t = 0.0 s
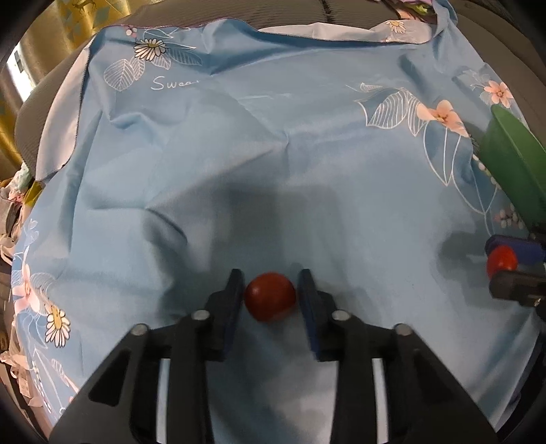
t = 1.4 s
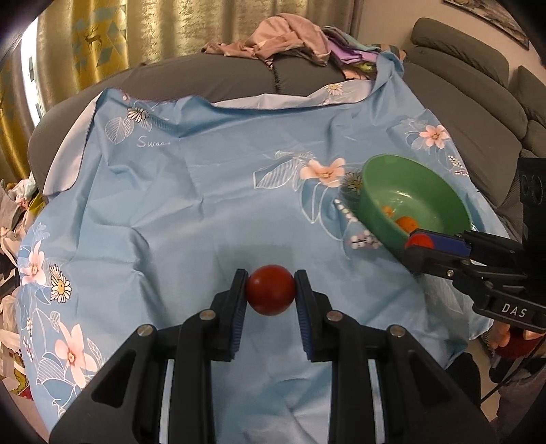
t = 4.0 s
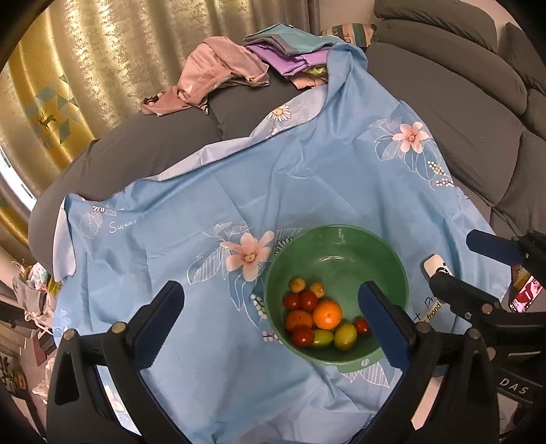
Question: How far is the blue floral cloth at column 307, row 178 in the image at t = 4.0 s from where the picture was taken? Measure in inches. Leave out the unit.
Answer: 19.4

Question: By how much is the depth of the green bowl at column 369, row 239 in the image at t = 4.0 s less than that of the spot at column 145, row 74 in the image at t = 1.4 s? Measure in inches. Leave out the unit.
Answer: 1.9

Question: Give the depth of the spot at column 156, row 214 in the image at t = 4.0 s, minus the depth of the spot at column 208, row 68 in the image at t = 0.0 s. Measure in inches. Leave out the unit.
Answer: 8.3

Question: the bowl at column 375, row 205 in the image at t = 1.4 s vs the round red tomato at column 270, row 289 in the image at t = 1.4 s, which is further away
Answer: bowl

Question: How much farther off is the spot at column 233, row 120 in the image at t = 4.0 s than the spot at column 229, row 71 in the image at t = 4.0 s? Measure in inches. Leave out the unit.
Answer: 4.1

